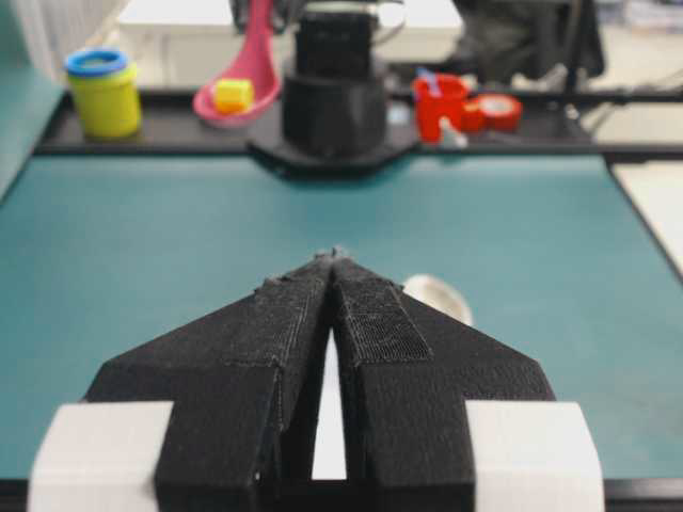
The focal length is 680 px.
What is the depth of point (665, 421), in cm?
45.8
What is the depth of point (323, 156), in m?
0.69
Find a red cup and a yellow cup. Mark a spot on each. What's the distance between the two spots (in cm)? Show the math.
Red cup: at (440, 106), depth ≈ 76.1 cm
Yellow cup: at (105, 92), depth ≈ 70.8 cm
Gap across the image ≈ 35.8 cm
Depth gap = 76.1 − 70.8 = 5.3 cm
Straight-line distance = √(gap across the image² + depth gap²) = √(35.8² + 5.3²) = 36.2 cm
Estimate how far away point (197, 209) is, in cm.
63.5
